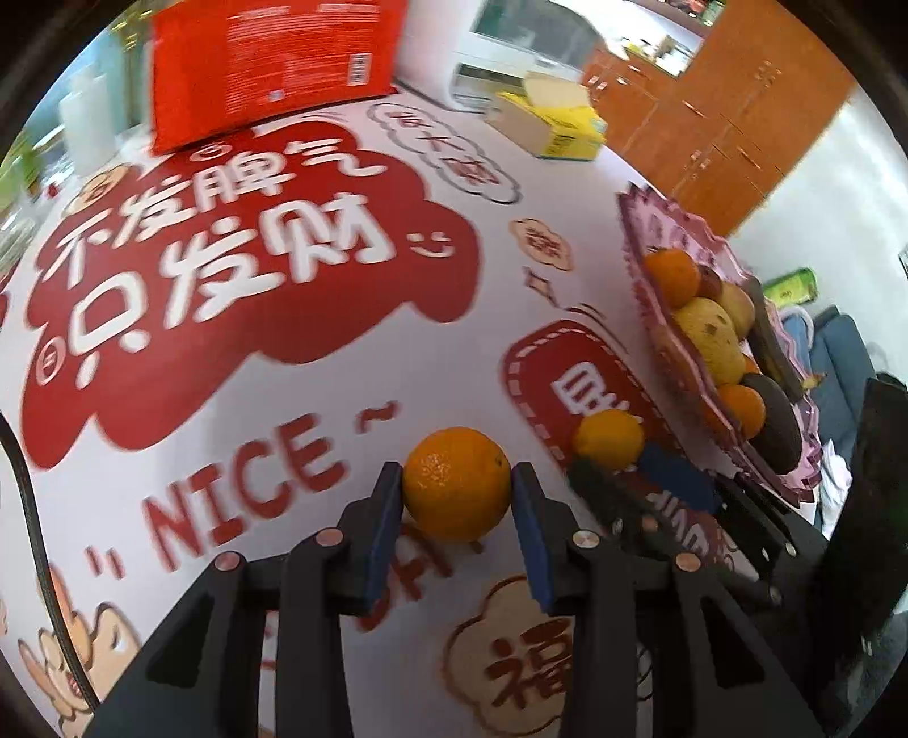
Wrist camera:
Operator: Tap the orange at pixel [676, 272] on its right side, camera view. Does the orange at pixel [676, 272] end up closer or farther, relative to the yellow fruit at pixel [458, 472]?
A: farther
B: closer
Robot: B
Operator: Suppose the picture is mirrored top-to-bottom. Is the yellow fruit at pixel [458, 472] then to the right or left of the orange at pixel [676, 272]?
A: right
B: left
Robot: B
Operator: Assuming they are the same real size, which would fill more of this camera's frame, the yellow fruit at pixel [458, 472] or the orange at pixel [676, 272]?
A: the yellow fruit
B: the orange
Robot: A
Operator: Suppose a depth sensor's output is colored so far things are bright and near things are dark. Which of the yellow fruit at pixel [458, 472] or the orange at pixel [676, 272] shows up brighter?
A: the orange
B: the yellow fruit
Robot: A
